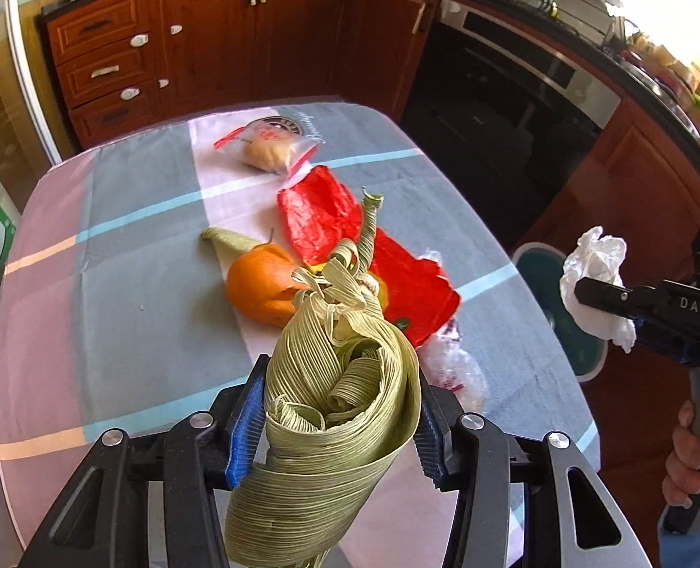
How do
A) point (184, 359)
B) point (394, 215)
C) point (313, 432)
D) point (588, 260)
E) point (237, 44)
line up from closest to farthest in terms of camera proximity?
1. point (313, 432)
2. point (588, 260)
3. point (184, 359)
4. point (394, 215)
5. point (237, 44)

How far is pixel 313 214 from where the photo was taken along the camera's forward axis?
28.8cm

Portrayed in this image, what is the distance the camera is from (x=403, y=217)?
0.325 m

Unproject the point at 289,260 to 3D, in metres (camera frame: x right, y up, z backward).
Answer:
(-0.046, 0.018, -0.232)

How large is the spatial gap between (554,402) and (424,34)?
0.994 m

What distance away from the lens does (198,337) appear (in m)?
0.217

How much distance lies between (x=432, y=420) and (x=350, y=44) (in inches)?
56.55

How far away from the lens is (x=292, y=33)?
93.8 cm

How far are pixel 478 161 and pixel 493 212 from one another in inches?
5.82

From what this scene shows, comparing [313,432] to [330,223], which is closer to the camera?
[313,432]

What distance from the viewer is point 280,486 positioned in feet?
0.261

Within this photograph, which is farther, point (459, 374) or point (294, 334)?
point (459, 374)

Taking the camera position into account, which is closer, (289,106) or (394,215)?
(394,215)

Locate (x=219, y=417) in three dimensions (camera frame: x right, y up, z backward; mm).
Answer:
(-36, -38, -76)

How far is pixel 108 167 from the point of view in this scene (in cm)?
29.2

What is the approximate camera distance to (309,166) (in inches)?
13.61

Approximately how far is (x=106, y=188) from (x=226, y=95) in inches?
42.50

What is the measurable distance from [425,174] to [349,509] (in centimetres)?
37.8

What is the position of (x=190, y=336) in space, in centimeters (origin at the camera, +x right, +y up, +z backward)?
(-12.4, -4.1, -21.5)

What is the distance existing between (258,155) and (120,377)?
262mm

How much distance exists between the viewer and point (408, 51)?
78.6cm

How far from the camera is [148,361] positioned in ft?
0.644

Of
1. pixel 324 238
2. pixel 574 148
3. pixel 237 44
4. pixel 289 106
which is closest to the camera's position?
pixel 324 238
